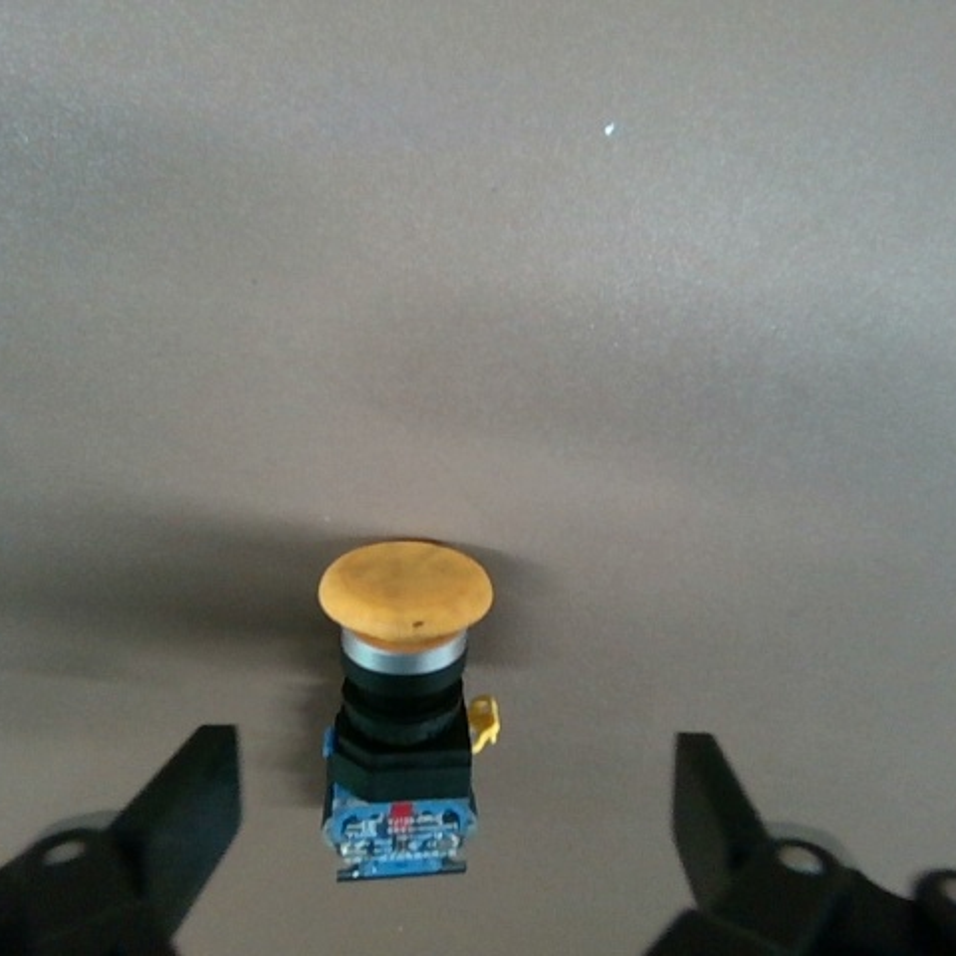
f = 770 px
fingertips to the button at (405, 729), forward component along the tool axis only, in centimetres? 1.1
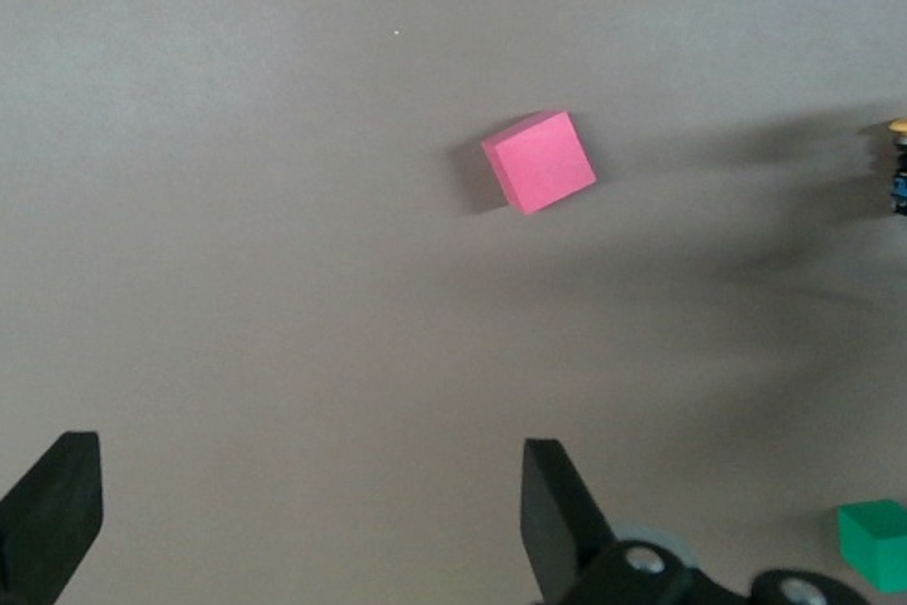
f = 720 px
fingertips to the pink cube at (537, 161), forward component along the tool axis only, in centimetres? 38.2
